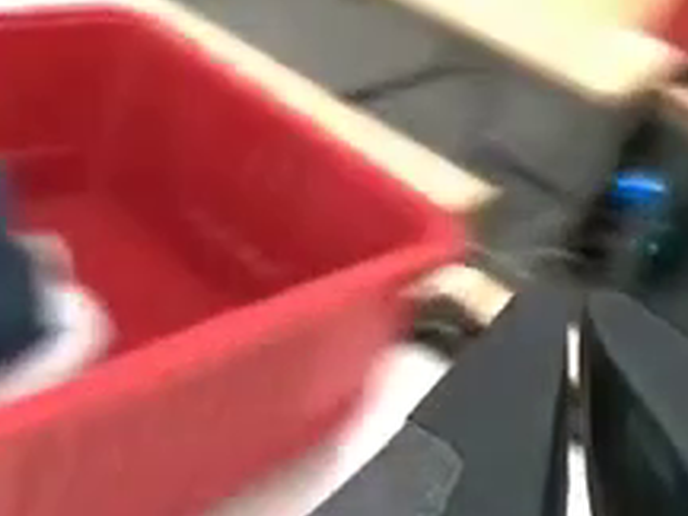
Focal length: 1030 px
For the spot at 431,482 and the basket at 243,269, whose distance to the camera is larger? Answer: That's the basket at 243,269.
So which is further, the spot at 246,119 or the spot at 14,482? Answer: It would be the spot at 246,119.
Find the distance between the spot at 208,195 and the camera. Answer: Depth: 96.1 cm.
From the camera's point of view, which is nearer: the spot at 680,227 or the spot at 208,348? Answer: The spot at 208,348 is in front.
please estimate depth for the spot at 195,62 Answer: About 95.2 cm from the camera.
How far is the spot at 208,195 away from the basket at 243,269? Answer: It comes to 7.5 cm.
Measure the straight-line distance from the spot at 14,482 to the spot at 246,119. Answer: 44.4 cm
